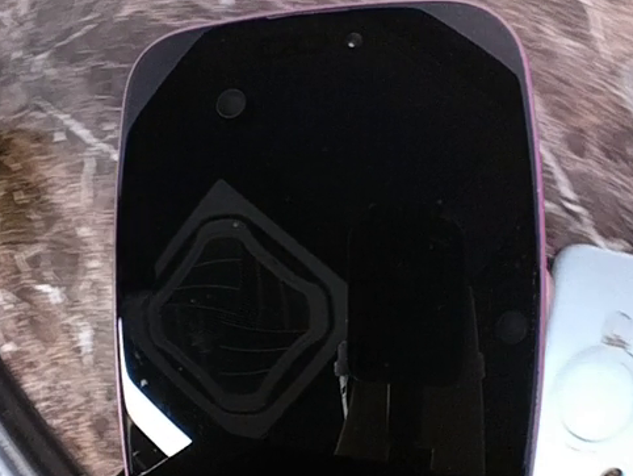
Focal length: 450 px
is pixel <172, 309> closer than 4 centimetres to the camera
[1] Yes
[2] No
[2]

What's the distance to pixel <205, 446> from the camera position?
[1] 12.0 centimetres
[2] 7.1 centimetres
[2]

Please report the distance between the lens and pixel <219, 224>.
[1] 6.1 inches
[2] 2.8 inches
[2]

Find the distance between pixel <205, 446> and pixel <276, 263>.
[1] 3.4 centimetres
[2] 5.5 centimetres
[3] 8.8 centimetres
[1]

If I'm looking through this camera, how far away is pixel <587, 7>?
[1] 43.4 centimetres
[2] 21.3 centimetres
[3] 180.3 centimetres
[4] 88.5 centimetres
[2]

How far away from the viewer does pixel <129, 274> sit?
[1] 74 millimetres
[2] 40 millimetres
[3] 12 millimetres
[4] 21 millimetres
[1]

